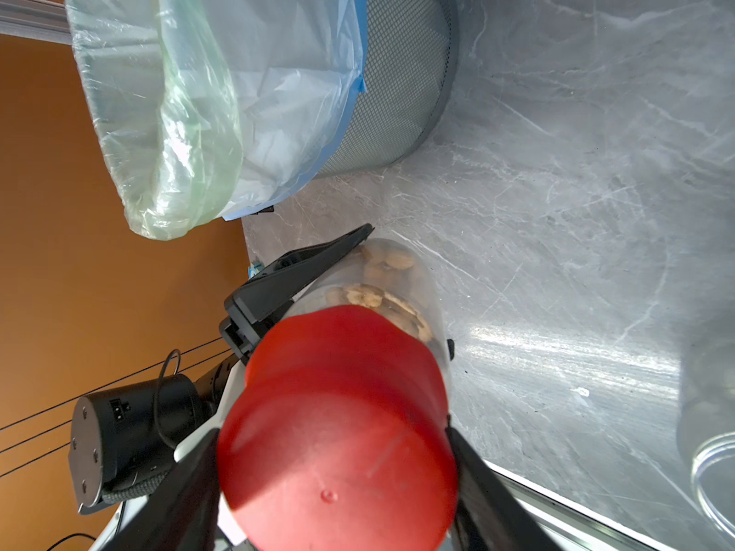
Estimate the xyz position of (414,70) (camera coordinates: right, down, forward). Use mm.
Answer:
(40, -170, 278)

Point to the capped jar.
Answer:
(427,290)

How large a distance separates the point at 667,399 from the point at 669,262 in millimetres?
107

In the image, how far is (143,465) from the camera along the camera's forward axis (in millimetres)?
171

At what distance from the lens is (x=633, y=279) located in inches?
10.96

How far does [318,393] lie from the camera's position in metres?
0.074

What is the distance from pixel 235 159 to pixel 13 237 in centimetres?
60.7

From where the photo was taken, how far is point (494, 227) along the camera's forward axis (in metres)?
0.337

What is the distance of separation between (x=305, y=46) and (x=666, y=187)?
273 millimetres

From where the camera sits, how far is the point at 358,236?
0.173 meters

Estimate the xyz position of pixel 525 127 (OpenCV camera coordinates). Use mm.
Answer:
(142, -127, 299)

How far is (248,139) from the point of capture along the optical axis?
173mm

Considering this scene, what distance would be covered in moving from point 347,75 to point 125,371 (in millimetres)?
695

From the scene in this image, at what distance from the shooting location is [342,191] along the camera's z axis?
0.466 m

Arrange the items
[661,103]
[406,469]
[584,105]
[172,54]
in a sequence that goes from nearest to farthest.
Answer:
[406,469] → [172,54] → [661,103] → [584,105]

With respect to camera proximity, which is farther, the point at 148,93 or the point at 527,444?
the point at 527,444

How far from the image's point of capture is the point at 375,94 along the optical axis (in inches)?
9.98

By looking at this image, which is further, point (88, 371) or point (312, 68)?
point (88, 371)
